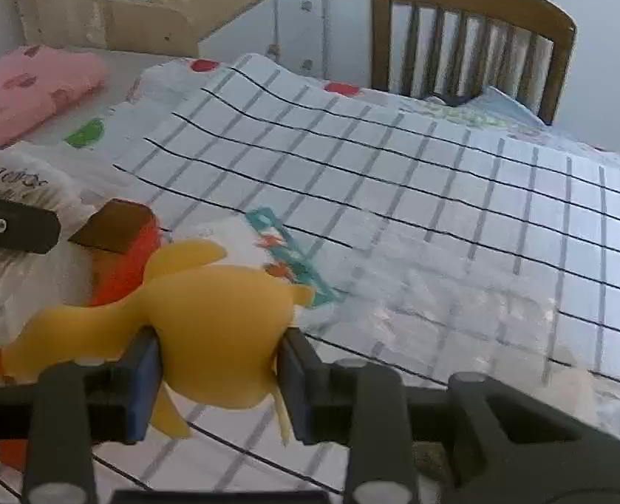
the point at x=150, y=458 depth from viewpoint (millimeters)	286
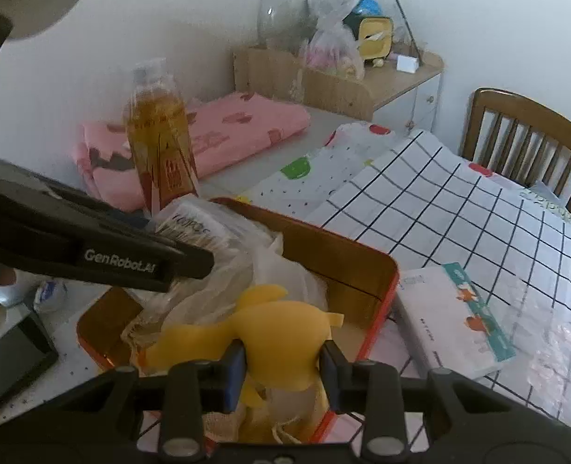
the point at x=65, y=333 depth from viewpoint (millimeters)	271
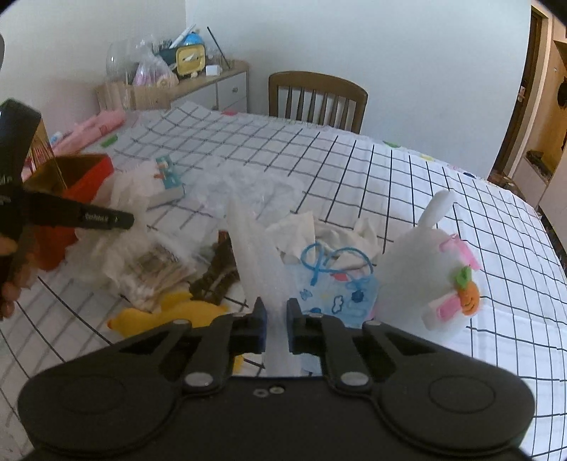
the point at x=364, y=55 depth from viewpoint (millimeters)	866
